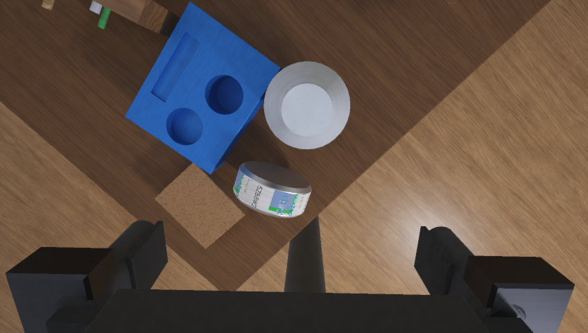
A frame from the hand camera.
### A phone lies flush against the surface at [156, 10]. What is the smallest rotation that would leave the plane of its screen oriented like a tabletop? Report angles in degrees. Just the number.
90

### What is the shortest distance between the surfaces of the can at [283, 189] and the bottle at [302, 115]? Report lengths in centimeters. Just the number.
5

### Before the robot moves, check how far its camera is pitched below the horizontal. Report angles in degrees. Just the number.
77

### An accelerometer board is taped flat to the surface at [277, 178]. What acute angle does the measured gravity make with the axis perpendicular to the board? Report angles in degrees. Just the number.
90

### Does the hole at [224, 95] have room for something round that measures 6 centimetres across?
No.

